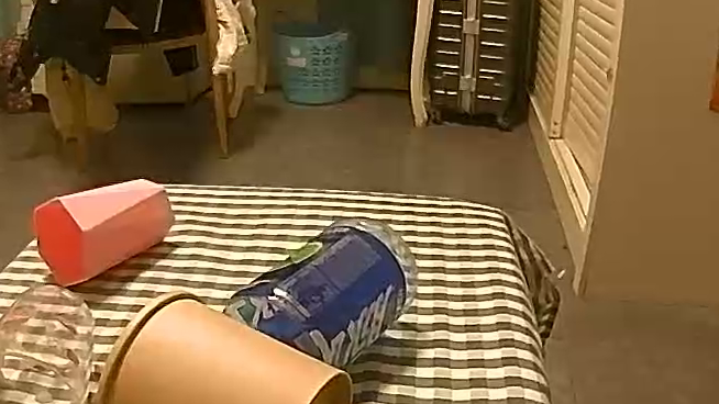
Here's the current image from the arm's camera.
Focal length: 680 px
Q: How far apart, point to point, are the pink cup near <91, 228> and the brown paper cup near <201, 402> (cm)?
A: That's roughly 22.5 centimeters.
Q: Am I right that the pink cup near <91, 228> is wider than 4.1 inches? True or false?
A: false
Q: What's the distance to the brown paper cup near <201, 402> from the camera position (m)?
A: Somewhere near 0.262 meters.
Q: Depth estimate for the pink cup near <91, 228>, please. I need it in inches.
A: Estimated at 17.2 inches.
